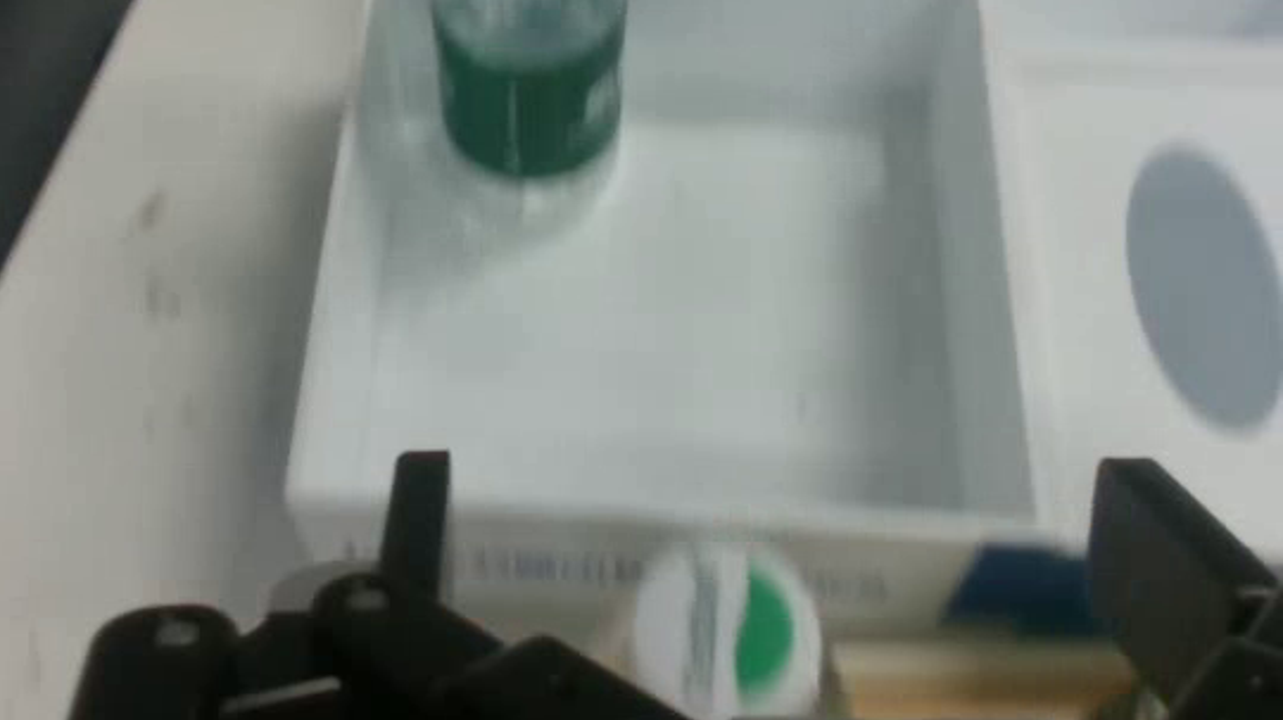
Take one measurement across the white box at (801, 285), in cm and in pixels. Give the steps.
Real span ≈ 22.3 cm
Endpoints: (319, 285), (1127, 285)
Span in pixels = 1127 - 319 = 808 px
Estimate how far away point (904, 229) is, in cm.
49.5
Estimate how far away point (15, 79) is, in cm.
88.9
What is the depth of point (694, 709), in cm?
23.3
